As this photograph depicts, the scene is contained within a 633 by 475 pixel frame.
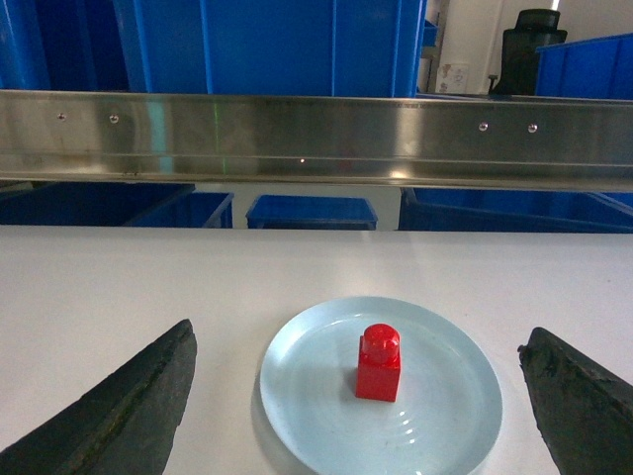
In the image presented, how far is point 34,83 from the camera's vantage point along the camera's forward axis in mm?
440

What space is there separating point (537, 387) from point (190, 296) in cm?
37.8

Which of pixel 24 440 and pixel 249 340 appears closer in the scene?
pixel 24 440

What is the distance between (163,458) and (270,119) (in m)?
0.395

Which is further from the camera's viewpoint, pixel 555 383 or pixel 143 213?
pixel 143 213

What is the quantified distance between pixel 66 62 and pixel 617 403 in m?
0.592

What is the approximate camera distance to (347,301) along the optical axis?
1.257 ft

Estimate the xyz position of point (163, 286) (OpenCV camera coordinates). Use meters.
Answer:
(-0.174, 0.044, 0.433)

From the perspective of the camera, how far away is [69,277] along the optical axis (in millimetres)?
441

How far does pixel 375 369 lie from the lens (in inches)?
11.45

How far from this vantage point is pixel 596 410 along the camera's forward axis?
75mm

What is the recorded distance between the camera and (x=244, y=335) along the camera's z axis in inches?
14.51

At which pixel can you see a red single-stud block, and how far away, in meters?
(378, 363), 0.291 meters

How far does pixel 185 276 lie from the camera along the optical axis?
1.472ft

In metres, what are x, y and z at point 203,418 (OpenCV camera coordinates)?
(-0.089, 0.128, 0.293)

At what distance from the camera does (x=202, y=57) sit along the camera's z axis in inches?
16.18

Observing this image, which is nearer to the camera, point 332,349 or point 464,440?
point 464,440

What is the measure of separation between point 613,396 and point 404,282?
1.241 feet
